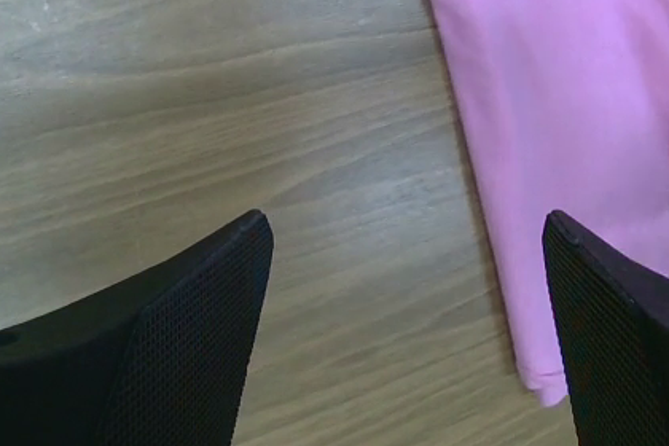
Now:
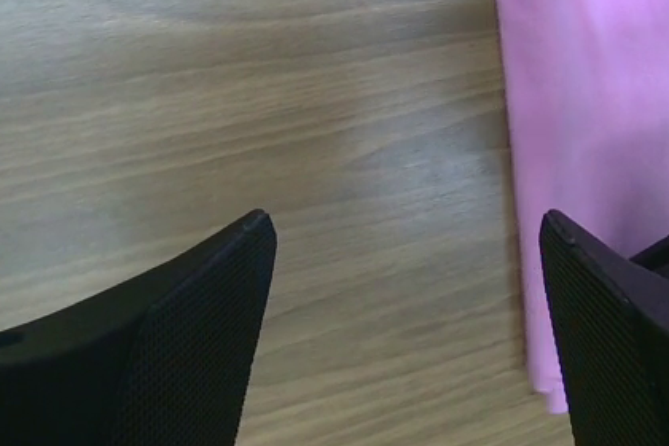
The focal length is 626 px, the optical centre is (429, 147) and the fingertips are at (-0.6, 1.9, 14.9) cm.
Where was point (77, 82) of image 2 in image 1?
out of view
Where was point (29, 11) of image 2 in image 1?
out of view
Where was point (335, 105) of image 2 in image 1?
[254, 145]
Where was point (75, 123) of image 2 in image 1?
out of view
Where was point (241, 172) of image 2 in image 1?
[163, 218]
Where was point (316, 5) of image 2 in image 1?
[226, 50]
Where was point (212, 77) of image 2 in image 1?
[126, 127]
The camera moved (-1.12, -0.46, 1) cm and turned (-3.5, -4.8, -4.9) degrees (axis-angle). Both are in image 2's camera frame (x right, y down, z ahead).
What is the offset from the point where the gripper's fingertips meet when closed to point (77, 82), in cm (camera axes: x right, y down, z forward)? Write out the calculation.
Match in image 1: out of view, so can't triangulate
Depth by eye ≈ 19.2 cm
Right of the camera = (x − centre x) × depth ÷ focal length = (77 − 429) × 19.2 ÷ 626 = -10.8 cm
Down from the camera = (y − centre y) × depth ÷ focal length = (82 − 147) × 19.2 ÷ 626 = -2.0 cm
From the fingertips = (right, down, depth) − fingertips = (-10.8, -2.0, 19.2) − (-0.6, 1.9, 14.9) = (-10.2, -3.9, 4.3) cm
Would the fingertips close on that exact spot? no
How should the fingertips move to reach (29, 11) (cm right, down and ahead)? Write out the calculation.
Match in image 1: out of view, so can't triangulate
Depth by eye ≈ 18.4 cm
Right of the camera = (x − centre x) × depth ÷ focal length = (29 − 429) × 18.4 ÷ 626 = -11.8 cm
Down from the camera = (y − centre y) × depth ÷ focal length = (11 − 147) × 18.4 ÷ 626 = -4.0 cm
From the fingertips = (right, down, depth) − fingertips = (-11.8, -4.0, 18.4) − (-0.6, 1.9, 14.9) = (-11.2, -5.9, 3.5) cm
Would the fingertips close on that exact spot? no
